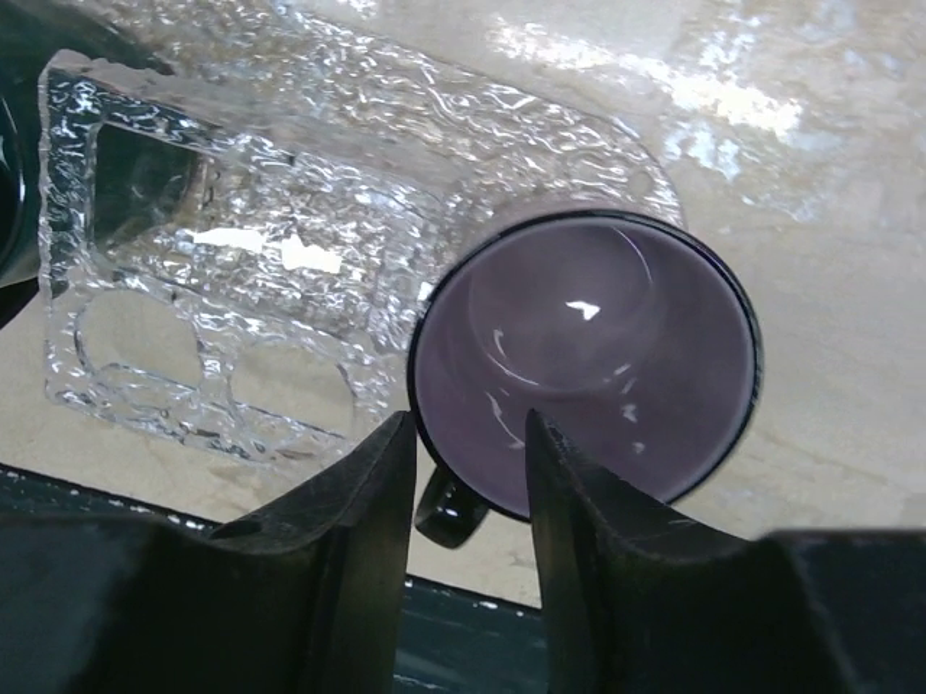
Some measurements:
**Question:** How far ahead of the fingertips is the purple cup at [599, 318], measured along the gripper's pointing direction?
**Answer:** 6.6 cm.

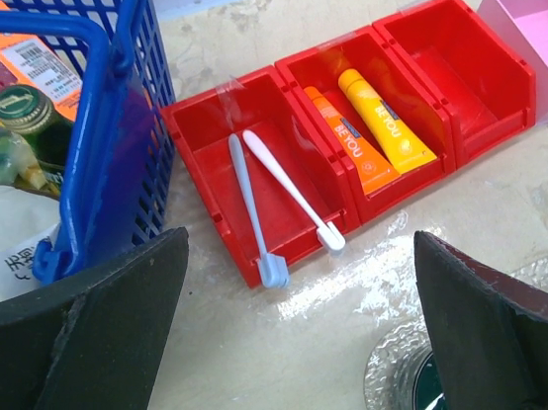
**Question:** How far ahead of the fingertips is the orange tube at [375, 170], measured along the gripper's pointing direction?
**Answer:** 17.7 cm.

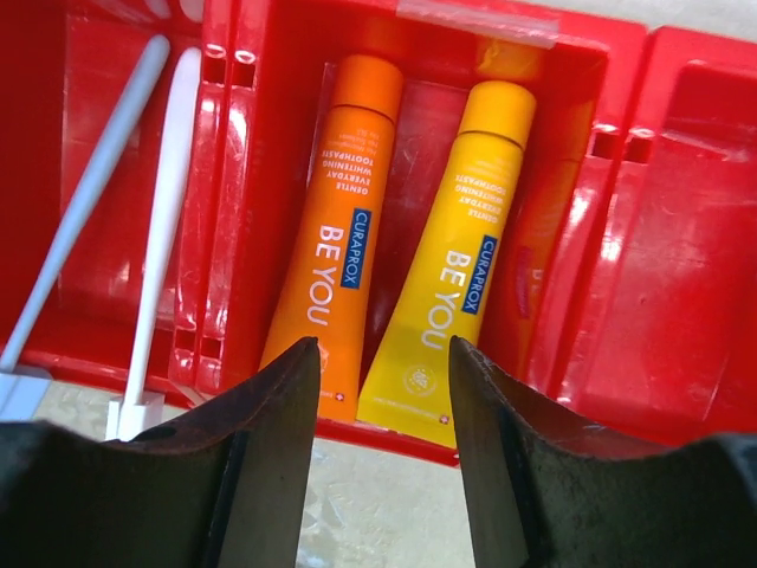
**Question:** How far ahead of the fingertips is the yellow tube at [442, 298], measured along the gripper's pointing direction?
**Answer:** 3.5 cm.

